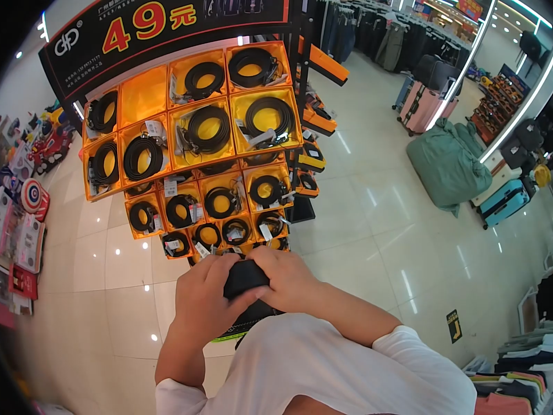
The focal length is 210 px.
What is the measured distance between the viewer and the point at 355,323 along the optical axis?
11.46 inches

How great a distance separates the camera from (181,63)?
41.5cm

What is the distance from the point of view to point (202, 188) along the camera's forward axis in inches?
26.86

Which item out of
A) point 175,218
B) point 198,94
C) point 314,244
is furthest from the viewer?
point 314,244

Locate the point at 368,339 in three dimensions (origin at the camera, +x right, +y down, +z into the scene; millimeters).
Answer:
(155, 228, 288)

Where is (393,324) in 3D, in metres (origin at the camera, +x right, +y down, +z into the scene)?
(0.203, 0.207, 0.290)

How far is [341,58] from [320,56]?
10.125ft

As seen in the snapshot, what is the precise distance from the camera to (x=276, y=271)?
265 millimetres

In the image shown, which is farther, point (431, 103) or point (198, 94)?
point (431, 103)

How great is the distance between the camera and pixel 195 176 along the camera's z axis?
0.667 metres

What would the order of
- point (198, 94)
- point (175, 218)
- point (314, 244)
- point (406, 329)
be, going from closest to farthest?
point (406, 329) → point (198, 94) → point (175, 218) → point (314, 244)

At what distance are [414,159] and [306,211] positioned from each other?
1262 millimetres

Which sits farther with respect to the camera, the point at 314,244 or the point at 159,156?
the point at 314,244

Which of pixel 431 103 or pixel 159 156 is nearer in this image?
pixel 159 156

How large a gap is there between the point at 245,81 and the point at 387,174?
65.84 inches

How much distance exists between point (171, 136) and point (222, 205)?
36.8 centimetres

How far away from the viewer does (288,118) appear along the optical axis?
466 mm

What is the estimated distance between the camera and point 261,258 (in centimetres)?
27.2

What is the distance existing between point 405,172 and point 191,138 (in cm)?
193.9

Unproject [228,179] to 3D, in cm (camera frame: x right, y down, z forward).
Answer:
(-16.3, -9.3, 69.5)

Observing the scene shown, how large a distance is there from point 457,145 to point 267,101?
6.883 feet

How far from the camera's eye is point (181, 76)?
0.440 m

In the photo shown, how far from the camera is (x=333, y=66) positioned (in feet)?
2.024
